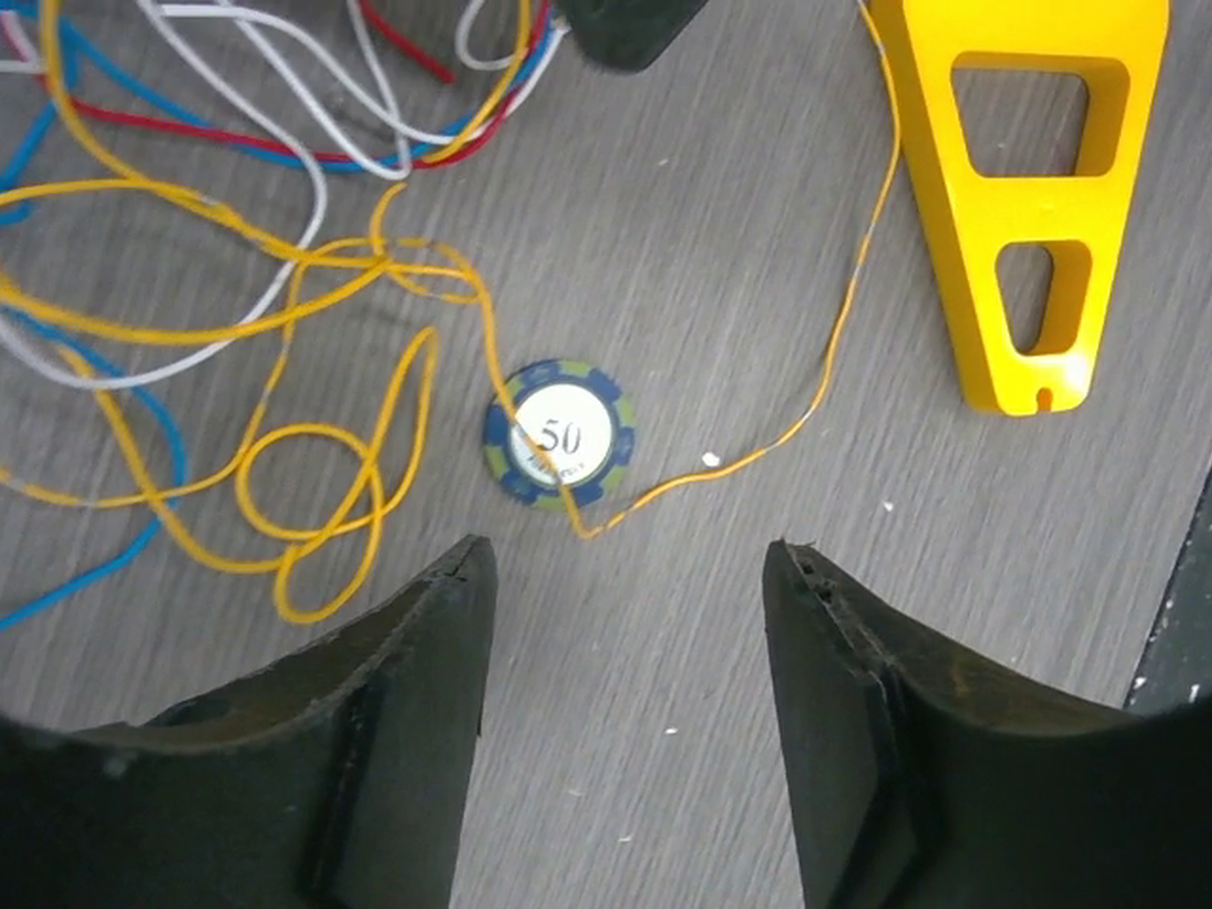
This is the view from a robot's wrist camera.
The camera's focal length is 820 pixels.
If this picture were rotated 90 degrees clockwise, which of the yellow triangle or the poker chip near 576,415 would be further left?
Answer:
the poker chip
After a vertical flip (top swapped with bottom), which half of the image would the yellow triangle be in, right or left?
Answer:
right
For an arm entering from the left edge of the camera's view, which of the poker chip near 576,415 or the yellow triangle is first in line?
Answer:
the poker chip
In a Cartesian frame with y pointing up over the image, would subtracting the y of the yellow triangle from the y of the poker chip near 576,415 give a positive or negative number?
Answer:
negative
